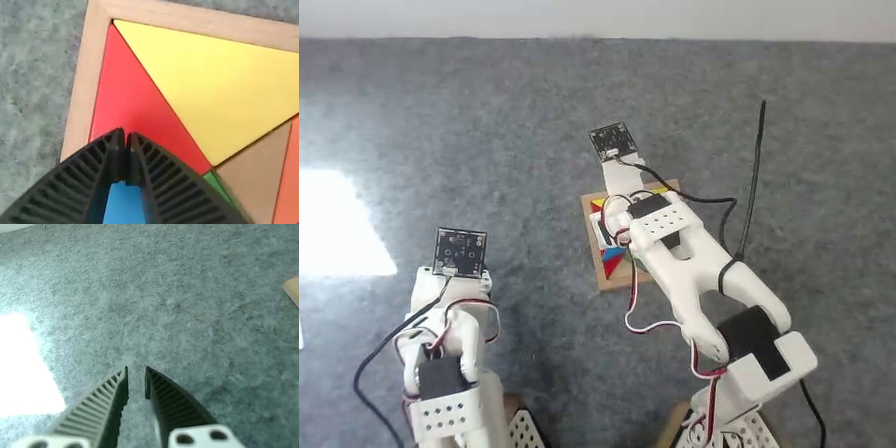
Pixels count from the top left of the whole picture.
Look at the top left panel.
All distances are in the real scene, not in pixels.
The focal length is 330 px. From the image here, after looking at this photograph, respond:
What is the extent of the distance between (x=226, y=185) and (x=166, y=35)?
0.221 feet

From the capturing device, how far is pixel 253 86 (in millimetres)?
137

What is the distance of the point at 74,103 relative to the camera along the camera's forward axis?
0.14 meters

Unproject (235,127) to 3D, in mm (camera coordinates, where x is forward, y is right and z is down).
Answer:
(139, 36, 7)

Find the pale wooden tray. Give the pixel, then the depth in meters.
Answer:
(86, 84), 0.141 meters

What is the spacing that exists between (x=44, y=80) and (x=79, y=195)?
0.216ft

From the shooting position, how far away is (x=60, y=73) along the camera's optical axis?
0.14 m

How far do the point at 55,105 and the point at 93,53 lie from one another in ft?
0.09

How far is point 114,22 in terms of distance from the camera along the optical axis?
0.14 metres

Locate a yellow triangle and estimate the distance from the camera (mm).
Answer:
[231,84], 137 mm

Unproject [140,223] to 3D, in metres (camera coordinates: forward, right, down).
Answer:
(0.143, -0.004, 0.046)

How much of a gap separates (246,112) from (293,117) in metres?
0.02

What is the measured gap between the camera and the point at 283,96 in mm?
136

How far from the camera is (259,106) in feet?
0.45

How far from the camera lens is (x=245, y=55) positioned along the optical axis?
135mm

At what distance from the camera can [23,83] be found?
0.476ft
